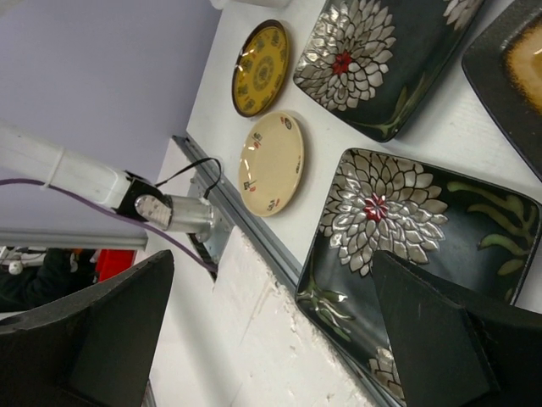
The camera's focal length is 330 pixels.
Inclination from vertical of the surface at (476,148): 90 deg
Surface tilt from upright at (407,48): 87 deg
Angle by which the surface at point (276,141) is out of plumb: 86 deg
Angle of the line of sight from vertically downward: 53 deg
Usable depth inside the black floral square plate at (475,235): 1.8 cm
